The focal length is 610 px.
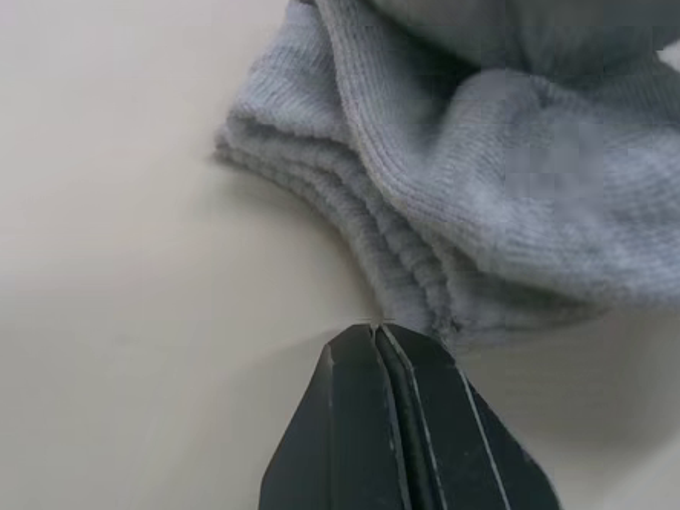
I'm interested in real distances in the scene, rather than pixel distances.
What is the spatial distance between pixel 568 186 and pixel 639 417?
47mm

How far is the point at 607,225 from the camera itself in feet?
0.263

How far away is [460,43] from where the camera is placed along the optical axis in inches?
4.27

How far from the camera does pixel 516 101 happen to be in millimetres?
98

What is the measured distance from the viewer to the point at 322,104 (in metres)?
0.112

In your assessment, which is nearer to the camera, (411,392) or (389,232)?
(411,392)

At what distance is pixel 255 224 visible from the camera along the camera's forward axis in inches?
4.73

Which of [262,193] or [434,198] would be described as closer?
[434,198]

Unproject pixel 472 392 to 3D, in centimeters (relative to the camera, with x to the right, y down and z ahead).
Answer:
(1.5, 1.6, 7.1)

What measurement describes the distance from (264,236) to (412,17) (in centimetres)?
4.7

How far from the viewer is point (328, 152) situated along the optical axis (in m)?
0.111

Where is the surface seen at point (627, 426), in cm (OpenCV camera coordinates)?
(4.8, 2.9, 10.3)

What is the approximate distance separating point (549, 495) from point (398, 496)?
0.052ft

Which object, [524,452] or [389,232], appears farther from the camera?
[389,232]

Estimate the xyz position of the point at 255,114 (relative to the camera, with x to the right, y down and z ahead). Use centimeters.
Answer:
(-1.6, -2.6, 11.4)

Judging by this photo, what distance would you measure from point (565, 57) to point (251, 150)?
5.9 cm

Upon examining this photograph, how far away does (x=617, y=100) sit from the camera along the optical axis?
0.328ft

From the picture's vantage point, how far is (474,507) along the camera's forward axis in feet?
0.190

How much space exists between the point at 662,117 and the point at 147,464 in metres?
0.094

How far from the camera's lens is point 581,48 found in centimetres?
10.2

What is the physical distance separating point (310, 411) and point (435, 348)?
1.7 centimetres
